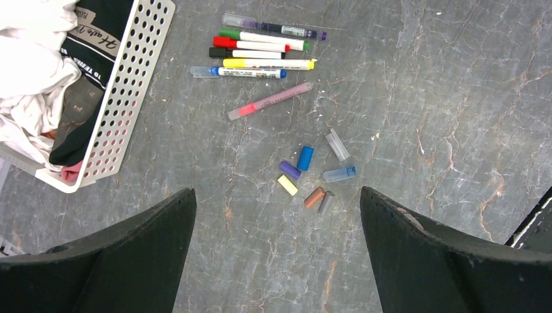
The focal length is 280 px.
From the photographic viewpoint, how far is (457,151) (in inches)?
13.89

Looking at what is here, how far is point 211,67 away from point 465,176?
0.363 metres

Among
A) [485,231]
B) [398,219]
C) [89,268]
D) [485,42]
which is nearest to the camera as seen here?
[89,268]

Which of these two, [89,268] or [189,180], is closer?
[89,268]

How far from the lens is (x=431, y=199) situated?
36.5 cm

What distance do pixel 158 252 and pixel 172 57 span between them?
366 millimetres

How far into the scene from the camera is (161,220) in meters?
0.105

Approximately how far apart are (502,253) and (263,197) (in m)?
0.349

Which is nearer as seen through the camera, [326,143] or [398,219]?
[398,219]

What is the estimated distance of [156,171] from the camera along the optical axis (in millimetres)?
428

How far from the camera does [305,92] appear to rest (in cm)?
37.6

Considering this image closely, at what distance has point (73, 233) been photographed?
18.41 inches

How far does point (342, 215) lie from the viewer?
38.7 cm

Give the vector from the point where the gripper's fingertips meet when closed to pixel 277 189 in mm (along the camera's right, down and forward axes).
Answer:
(-2, 27, 249)

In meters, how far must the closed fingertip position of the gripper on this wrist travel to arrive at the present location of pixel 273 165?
0.247

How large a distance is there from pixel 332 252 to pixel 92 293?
0.363 meters

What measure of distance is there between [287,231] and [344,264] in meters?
0.092

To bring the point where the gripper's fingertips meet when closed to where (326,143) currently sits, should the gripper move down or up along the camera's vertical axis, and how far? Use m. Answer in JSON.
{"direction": "up", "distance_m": 0.038}

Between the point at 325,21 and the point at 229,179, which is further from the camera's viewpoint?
the point at 229,179

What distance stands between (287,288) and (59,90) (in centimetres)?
40.2

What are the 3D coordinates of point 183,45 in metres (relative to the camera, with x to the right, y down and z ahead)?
(-0.137, -0.158, 0.397)

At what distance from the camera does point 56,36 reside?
1.127 ft

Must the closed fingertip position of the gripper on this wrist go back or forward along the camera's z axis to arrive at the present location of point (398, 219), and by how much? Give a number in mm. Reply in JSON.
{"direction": "back", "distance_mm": 50}

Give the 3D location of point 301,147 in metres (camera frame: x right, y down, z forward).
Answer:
(0.028, -0.014, 0.386)

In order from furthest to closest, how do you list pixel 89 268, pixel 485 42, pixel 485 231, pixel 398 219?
1. pixel 485 231
2. pixel 485 42
3. pixel 398 219
4. pixel 89 268

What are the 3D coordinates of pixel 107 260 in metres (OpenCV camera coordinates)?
(-0.045, 0.027, 0.073)

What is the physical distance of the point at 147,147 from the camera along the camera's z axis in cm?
42.6
